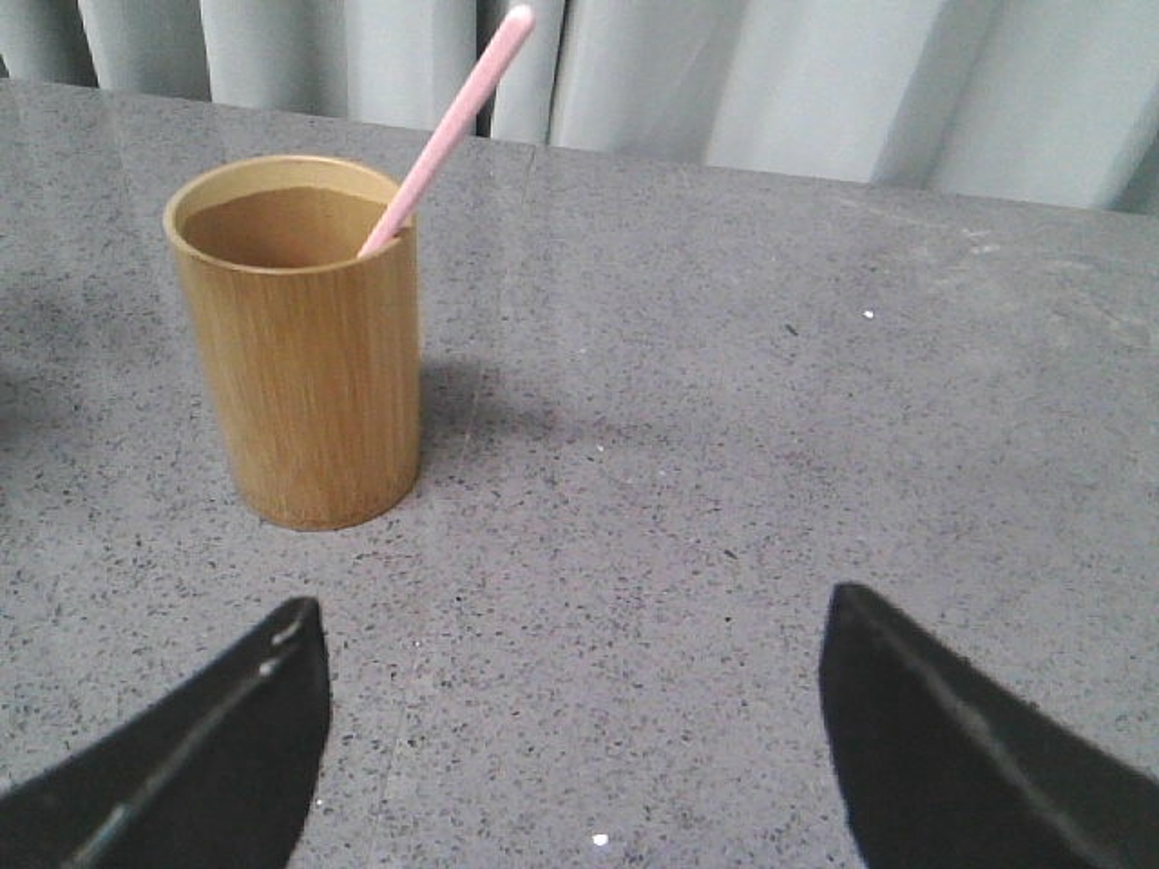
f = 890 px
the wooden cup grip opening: 8 centimetres.
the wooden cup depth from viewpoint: 30 centimetres.
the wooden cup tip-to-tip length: 15 centimetres.
